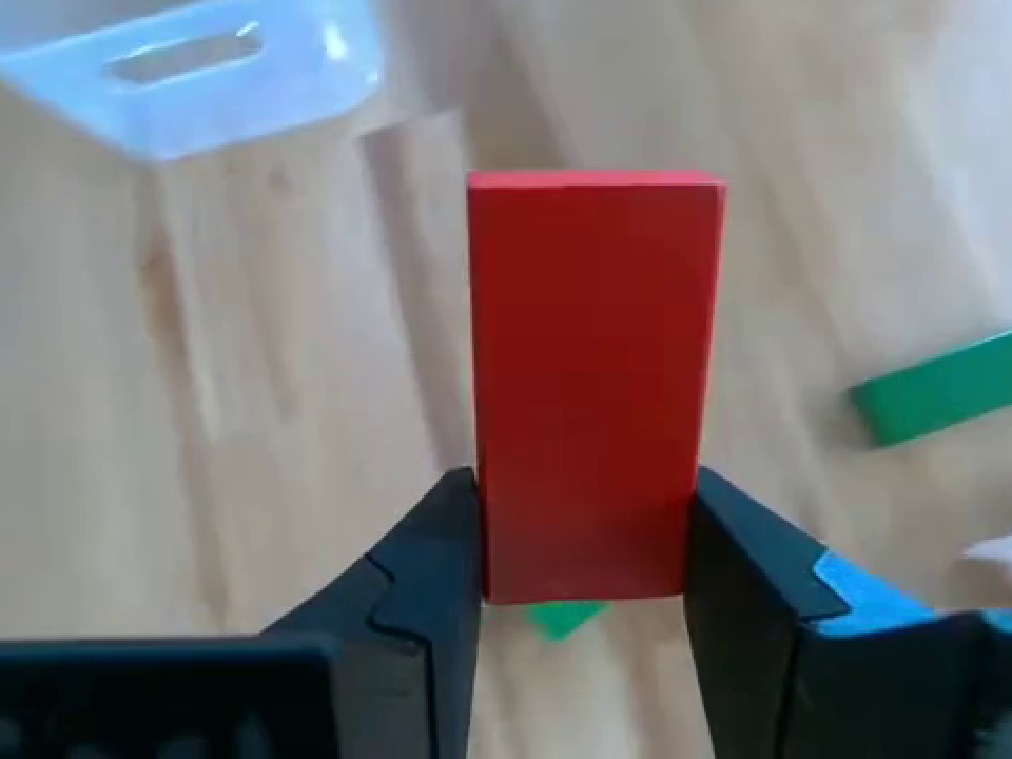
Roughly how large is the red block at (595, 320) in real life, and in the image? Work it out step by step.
True size: about 5.6 cm
Opposite edges: (595, 171), (595, 597)
Apparent size = 597 - 171 = 426 px
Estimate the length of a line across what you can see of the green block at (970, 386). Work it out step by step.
True size: about 2.4 cm
Opposite edges: (958, 348), (980, 414)
Apparent size = sqrt((980 - 958)^2 + (414 - 348)^2) = 70 px
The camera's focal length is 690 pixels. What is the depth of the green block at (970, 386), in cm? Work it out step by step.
Depth = focal length * true size / apparent size = 690 * 2.4 / 70 = 23.7 cm
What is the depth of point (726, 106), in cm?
28.5
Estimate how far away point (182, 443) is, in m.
0.273
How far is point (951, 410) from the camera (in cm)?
24.1
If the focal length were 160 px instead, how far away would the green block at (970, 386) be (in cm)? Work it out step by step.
Depth = focal length * true size / apparent size = 160 * 2.4 / 70 = 5.5 cm
